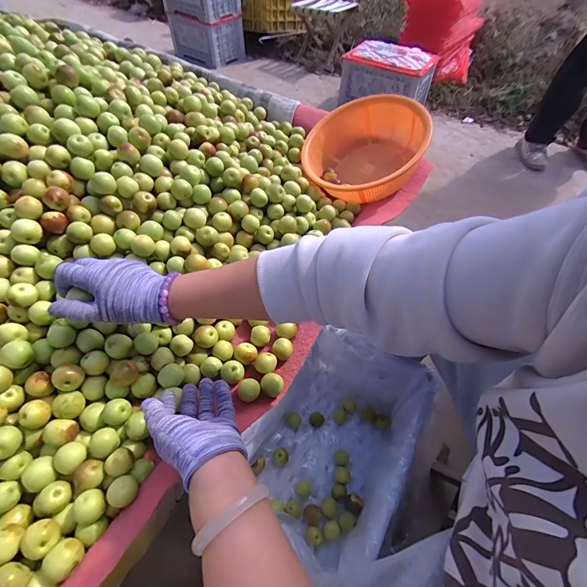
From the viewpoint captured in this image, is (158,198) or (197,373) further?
(158,198)

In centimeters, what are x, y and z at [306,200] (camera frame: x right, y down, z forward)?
(2.5, -17.8, 62.3)

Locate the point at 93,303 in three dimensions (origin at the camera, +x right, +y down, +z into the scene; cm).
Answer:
(-23.0, 1.2, 37.6)

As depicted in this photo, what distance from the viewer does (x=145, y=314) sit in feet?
1.282

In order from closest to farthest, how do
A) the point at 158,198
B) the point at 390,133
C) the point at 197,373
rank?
the point at 197,373, the point at 158,198, the point at 390,133

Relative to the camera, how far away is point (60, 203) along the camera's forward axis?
46.4cm

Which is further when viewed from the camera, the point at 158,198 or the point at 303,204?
the point at 303,204

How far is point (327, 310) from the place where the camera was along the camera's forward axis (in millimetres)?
338

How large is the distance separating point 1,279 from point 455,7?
1.836 m

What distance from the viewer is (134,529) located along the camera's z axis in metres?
0.353

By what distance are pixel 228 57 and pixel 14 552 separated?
2106 mm

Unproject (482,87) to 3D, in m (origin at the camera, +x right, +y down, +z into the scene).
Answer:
(1.099, -1.197, 1.900)

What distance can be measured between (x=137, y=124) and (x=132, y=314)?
0.368 metres

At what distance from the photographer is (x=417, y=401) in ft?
2.060

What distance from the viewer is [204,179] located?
22.42 inches

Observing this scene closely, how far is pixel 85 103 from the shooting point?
1.717ft

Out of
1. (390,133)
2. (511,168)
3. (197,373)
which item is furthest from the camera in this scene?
(511,168)

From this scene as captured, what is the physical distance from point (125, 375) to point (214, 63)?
6.348 feet

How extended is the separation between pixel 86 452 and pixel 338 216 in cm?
55.5

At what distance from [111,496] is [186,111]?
2.161ft

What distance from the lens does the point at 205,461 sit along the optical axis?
11.47 inches

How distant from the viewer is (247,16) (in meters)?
1.687

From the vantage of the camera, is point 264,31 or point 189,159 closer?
point 189,159
